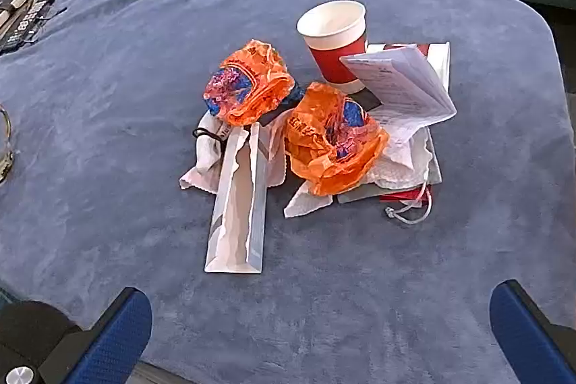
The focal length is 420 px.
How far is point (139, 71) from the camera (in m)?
0.539
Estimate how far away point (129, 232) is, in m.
0.389
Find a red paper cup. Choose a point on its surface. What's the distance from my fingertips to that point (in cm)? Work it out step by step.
Where the fingertips would meet: pixel (316, 272), depth ≈ 13.1 cm
Red paper cup: pixel (332, 30), depth ≈ 41.8 cm
Forward = object depth - fingertip depth = 41.8 - 13.1 = 28.7 cm
Right of the fingertips ≈ 1.7 cm
Down from the fingertips ≈ -17.5 cm
Straight-line distance = √(forward² + right² + down²) = √(28.7² + 1.7² + (-17.5)²) = 33.7 cm
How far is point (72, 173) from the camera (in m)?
0.445
